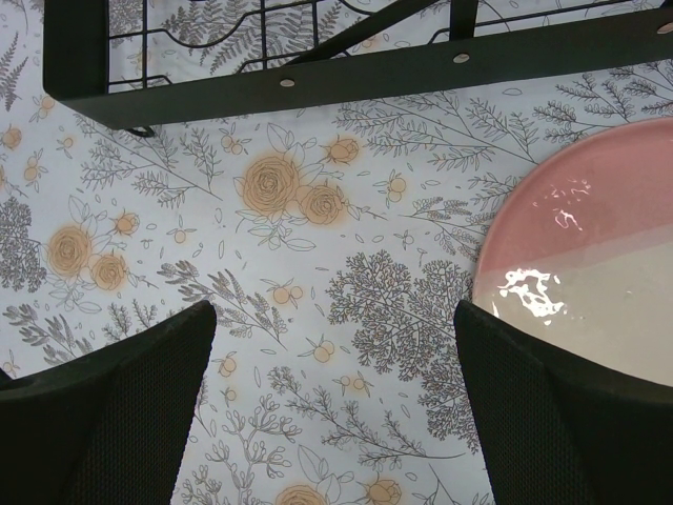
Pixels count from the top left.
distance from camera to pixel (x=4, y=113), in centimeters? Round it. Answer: The camera is 35 centimeters from pixel (x=4, y=113).
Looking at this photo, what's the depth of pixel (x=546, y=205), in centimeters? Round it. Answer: I'd estimate 24 centimeters.
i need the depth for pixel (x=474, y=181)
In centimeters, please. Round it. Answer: Depth: 26 centimeters.
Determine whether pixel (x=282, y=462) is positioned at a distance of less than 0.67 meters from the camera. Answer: yes
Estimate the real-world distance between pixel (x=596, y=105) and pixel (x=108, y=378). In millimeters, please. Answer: Around 287 millimeters.
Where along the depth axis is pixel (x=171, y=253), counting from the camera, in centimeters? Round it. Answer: It's about 30 centimeters away.
